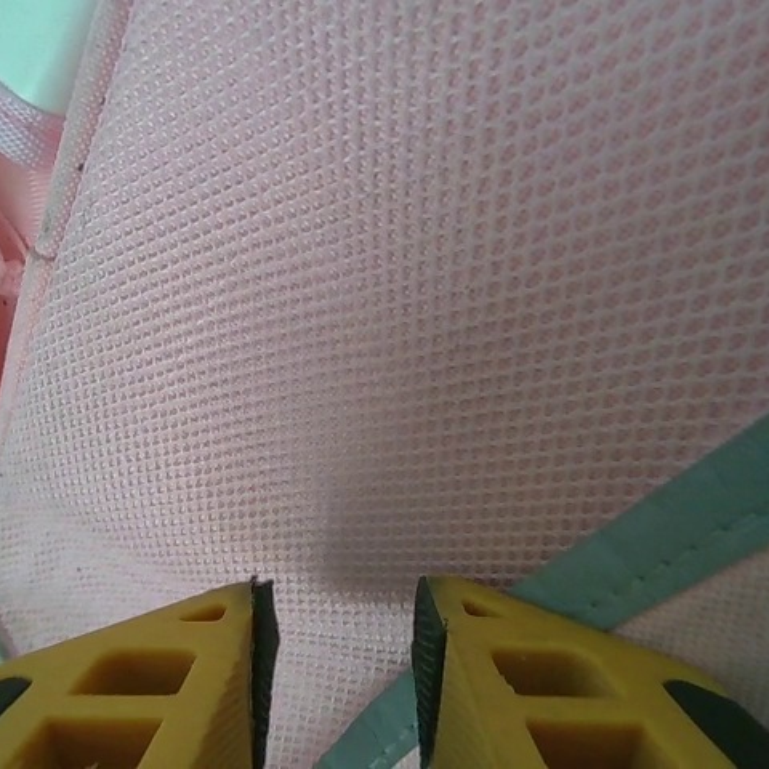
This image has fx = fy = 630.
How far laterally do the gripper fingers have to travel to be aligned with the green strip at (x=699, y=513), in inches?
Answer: right by 1.5
